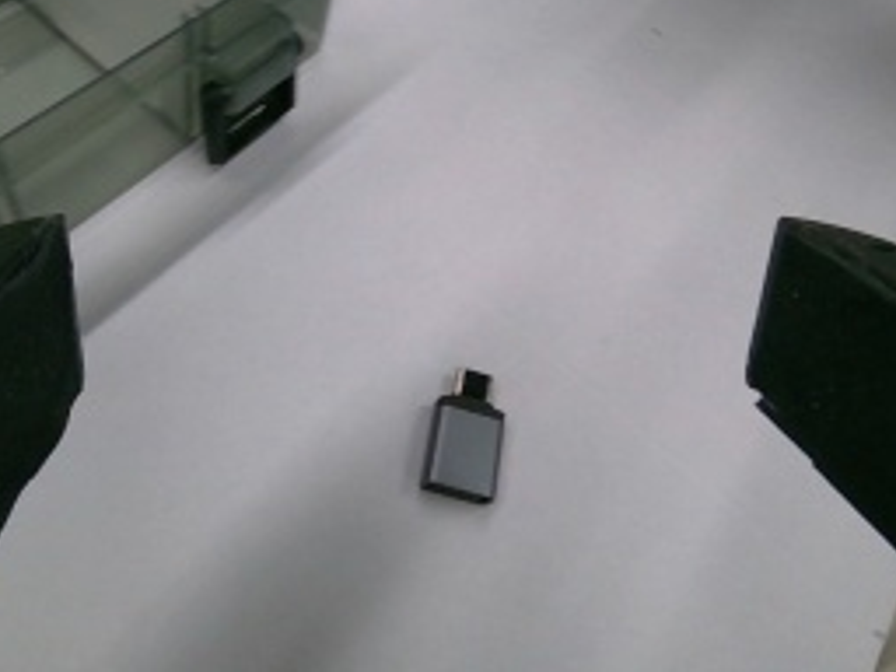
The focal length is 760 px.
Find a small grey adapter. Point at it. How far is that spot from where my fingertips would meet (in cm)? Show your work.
Where the fingertips would meet: at (436, 295), depth ≈ 11.2 cm
Small grey adapter: at (463, 439), depth ≈ 15.1 cm
Forward = object depth - fingertip depth = 15.1 - 11.2 = 3.9 cm
Right of the fingertips ≈ 0.9 cm
Down from the fingertips ≈ 3.1 cm
Total distance = sqrt(forward^2 + right^2 + down^2) = sqrt(3.9^2 + 0.9^2 + 3.1^2) = 5.1 cm
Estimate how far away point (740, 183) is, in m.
0.212
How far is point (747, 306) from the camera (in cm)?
19.0
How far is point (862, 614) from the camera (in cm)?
15.6
